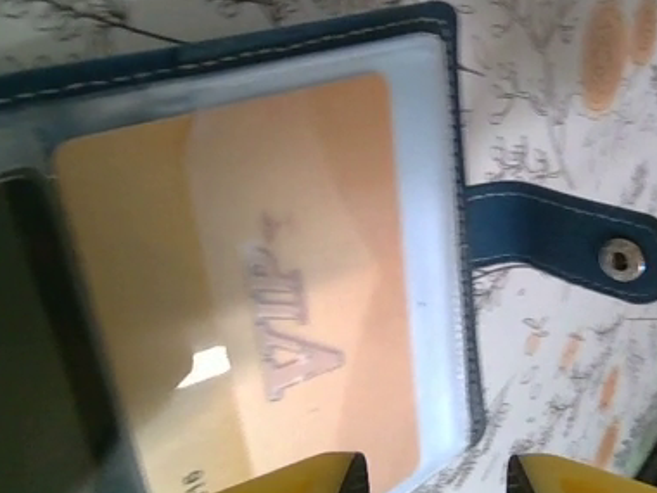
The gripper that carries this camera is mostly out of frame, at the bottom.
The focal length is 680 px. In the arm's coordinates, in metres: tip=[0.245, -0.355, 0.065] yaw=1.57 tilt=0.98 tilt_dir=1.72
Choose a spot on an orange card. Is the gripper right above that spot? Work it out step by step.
Orange card: pixel (256, 322)
Spot straight below the gripper: (269, 408)
Gap right in the image ≈ -0.001 m
Gap up in the image ≈ 0.016 m
Image right, in the arm's axes = (cos(yaw), sin(yaw)) = (cos(1.57), sin(1.57)) = (0.001, 1.000)
Image up, in the arm's axes = (-sin(yaw), cos(yaw)) = (-1.000, 0.001)
Move = gap right × image right + gap up × image up = -0.001 × (0.001, 1.000) + 0.016 × (-1.000, 0.001) = (-0.016, -0.001) m
Goal = tip + move = (0.245, -0.355) + (-0.016, -0.001) = (0.229, -0.356) m
Distance to move = √((-0.016)² + (-0.001)²) = 0.016 m
Lined up (within 0.02 m)? 0.016 < 0.02, so yes
